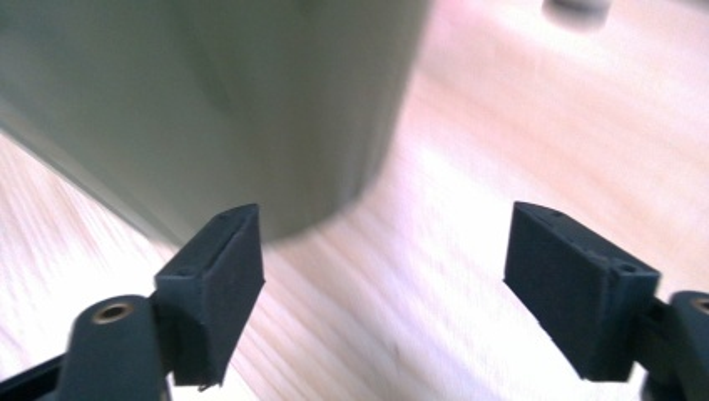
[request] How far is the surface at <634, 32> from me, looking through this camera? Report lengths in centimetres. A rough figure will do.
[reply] 25 cm
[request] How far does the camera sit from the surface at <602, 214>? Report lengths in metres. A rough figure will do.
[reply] 0.17 m
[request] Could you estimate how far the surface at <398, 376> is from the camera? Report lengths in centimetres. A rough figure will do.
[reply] 13 cm
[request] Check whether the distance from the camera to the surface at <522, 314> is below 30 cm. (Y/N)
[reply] Y
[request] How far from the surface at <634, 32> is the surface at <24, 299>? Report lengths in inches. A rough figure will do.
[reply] 15 in
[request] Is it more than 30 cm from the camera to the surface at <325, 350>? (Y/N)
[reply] N
